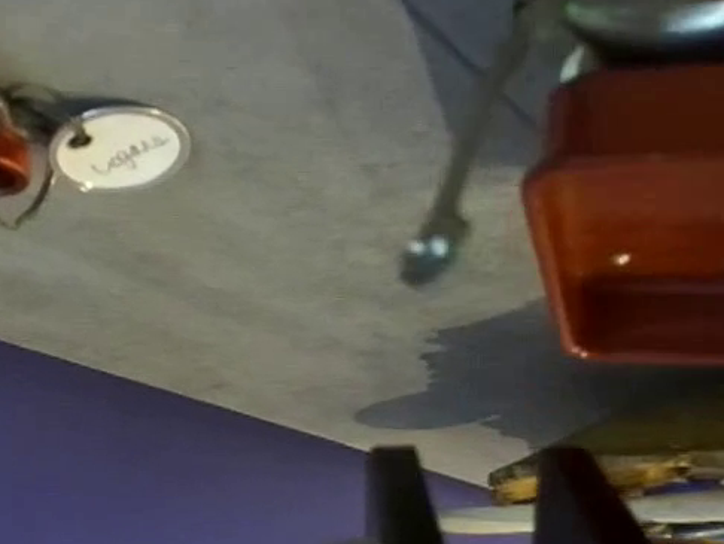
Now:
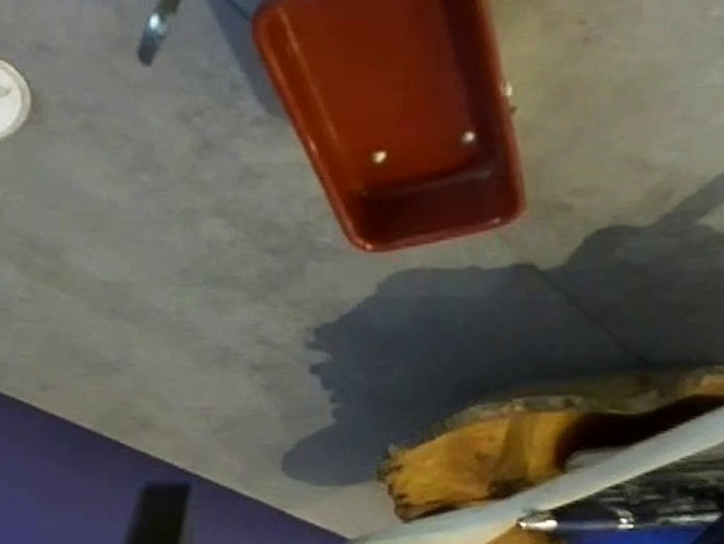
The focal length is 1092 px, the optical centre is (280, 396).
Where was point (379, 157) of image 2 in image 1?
[620, 259]
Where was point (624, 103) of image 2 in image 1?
out of view
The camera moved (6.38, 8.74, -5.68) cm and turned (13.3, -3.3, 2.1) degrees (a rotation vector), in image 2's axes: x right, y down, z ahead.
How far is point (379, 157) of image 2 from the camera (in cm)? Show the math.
In image 1: (620, 259)
Lens distortion: small
Without the rotation = (620, 259) rotated by (-13.3, 3.3, -2.1) degrees = (689, 500)
Disparity in y = 500 − 157 = 343 px
Pixels from centre = 500 − 396 = 104 px
Depth = (focal length × move down − pixels from centre × move ahead) ÷ disparity = (1092 × 8.74 − 104 × (-5.68)) ÷ 343 = (9544.08 − (-590.72)) ÷ 343 = 10134.8 ÷ 343 = 29.5 cm
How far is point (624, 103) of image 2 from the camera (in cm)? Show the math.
In image 1: out of view, so can't triangulate
Depth by eye ≈ 31.4 cm
